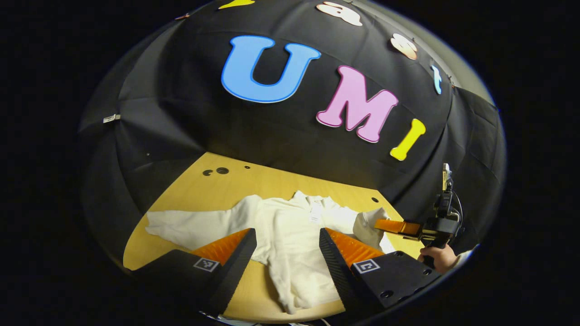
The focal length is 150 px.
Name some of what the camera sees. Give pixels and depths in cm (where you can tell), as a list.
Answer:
- free sleeve (190, 224): 29.2 cm
- pullover (294, 231): 38.8 cm
- pinched sleeve (367, 222)
- small white tag (314, 212): 51.0 cm

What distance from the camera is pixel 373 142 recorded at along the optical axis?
2.104ft

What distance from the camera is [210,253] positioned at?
0.269 feet

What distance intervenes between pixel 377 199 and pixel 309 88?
0.797 metres

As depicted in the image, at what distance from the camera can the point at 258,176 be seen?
65.2cm

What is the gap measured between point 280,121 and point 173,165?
0.610 m

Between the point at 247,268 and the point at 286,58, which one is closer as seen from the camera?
the point at 247,268

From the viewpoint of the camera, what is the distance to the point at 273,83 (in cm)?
43.4

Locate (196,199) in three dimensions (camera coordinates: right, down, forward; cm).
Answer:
(-30.6, 12.4, 39.3)

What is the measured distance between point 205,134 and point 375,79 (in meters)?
0.822

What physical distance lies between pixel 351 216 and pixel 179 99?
0.940 metres

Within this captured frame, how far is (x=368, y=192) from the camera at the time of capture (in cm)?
83.5

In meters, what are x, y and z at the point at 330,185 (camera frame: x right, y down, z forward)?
(0.224, 0.124, 0.773)

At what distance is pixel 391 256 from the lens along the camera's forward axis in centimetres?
6.3

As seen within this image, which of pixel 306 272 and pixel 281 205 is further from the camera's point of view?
pixel 281 205

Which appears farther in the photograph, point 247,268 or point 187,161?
point 187,161

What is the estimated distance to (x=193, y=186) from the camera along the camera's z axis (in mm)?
440

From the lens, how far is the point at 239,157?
69.1 centimetres
